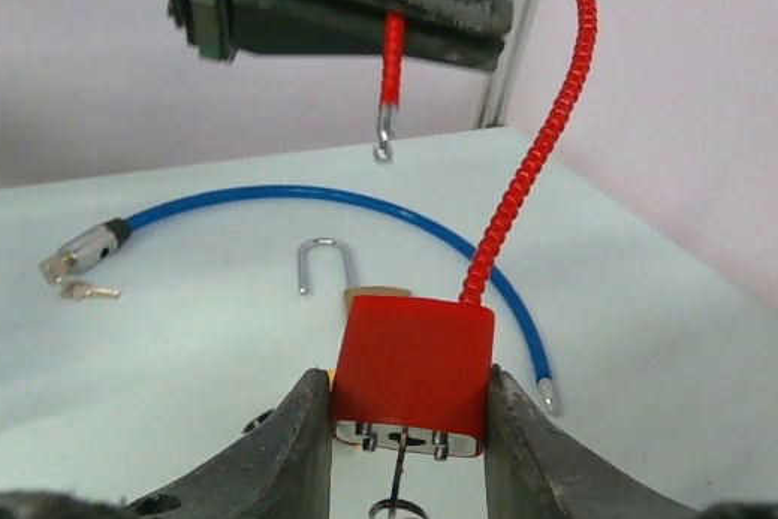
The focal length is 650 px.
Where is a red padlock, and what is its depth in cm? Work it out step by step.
Pixel: (415, 359)
Opposite edges: (336, 369), (486, 383)
Span in pixels = sqrt((486 - 336)^2 + (383 - 369)^2) = 151 px
Real span: about 3.2 cm
Distance = focal length * real span / span in pixels = 650 * 3.2 / 151 = 13.8 cm
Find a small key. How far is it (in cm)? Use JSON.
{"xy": [75, 289], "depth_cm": 48.5}
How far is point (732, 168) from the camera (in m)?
0.648
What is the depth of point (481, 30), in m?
0.177
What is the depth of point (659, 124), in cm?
70.4
